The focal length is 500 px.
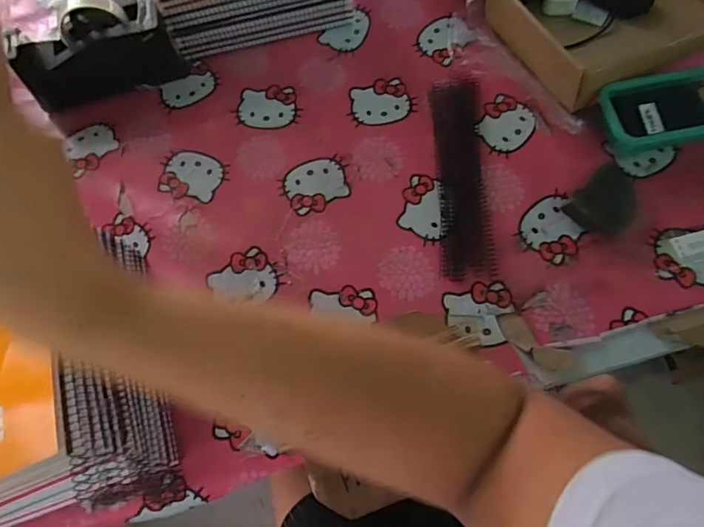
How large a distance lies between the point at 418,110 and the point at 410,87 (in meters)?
0.039

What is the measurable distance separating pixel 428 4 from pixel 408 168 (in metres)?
0.267

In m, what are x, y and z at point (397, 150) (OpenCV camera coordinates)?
(0.058, -0.143, 0.632)

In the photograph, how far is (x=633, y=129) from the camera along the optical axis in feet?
1.842

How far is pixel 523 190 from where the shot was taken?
58.9 centimetres

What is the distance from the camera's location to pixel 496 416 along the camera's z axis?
246 mm

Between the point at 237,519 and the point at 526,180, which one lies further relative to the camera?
the point at 237,519

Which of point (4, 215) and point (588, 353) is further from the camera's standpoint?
point (588, 353)

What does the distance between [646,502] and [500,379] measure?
0.282 feet

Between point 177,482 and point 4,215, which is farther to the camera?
point 177,482

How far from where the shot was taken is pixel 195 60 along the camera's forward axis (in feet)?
2.312

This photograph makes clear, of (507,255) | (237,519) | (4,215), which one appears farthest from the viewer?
(237,519)

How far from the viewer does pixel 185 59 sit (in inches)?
27.27

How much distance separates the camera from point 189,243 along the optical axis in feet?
1.987

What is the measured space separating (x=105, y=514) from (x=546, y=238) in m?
0.545

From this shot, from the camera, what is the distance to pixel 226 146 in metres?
0.654

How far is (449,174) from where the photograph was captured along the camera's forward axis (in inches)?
23.97

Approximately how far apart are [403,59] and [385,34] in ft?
0.172

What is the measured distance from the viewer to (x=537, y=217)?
1.894 ft

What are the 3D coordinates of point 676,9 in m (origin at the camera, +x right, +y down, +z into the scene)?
(0.428, -0.337, 0.651)

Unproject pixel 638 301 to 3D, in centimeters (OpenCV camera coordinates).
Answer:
(30.6, 4.0, 52.8)

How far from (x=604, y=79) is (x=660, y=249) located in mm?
203

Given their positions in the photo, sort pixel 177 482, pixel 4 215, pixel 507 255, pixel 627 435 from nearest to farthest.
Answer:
pixel 4 215 < pixel 177 482 < pixel 507 255 < pixel 627 435
